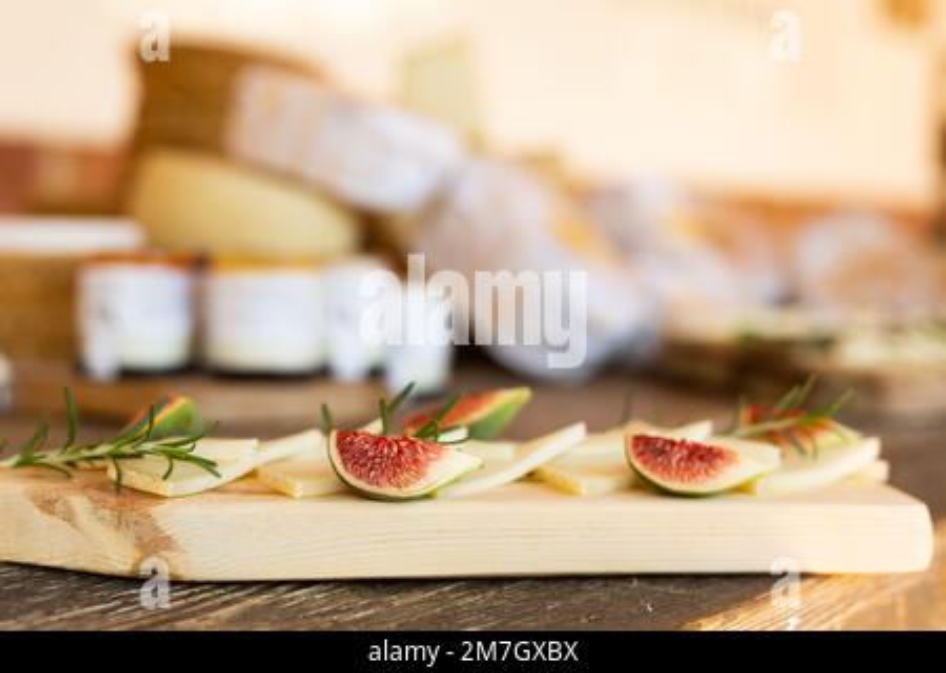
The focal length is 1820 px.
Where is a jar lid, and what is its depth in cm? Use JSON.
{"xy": [259, 263], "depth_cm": 97.2}
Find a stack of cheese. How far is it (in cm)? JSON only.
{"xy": [274, 158], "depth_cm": 110.5}
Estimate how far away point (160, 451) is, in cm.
66.5
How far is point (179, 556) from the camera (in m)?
0.65
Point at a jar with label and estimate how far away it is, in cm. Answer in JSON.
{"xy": [135, 314], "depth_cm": 97.7}
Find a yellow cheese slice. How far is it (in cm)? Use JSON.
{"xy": [234, 211], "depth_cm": 111.1}
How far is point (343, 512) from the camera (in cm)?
65.5
